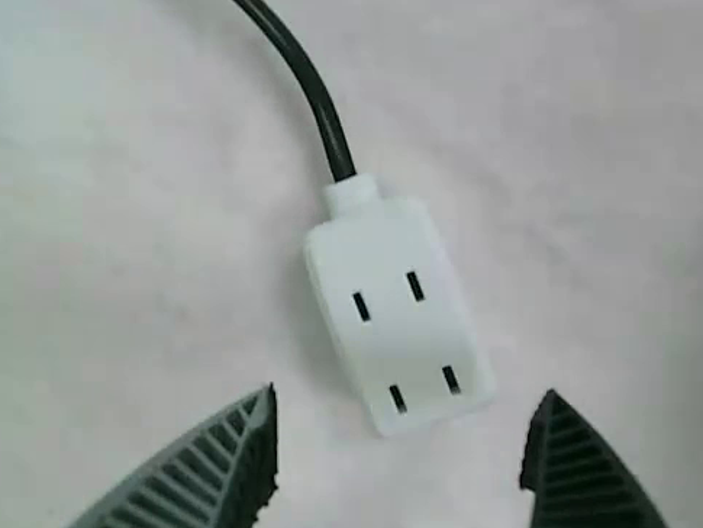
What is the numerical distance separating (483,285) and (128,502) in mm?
94

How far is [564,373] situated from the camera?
15.9cm

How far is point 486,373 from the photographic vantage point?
140 millimetres

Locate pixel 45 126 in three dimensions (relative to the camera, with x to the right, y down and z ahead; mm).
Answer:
(-72, -32, 152)

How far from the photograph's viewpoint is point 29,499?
17.0 cm

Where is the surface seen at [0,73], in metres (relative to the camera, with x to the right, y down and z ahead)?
(-0.081, -0.044, 0.150)

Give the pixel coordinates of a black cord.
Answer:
(276, 29)

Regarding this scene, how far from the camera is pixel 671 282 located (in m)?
0.154

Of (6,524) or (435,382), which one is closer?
(435,382)

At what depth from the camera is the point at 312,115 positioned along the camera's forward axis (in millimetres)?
150

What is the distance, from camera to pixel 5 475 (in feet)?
0.552

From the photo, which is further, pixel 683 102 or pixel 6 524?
pixel 6 524

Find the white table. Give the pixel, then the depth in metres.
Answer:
[25,231], 0.156 metres

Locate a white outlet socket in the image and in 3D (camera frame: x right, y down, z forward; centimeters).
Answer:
[399,309], at (1.0, 1.0, 13.7)

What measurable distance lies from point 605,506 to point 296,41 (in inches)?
4.09

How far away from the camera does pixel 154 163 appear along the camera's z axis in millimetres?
153

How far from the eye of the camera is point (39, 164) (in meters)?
0.153

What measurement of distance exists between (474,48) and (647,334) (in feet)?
0.251

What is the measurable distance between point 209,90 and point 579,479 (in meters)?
0.110

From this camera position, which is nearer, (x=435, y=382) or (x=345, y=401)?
(x=435, y=382)
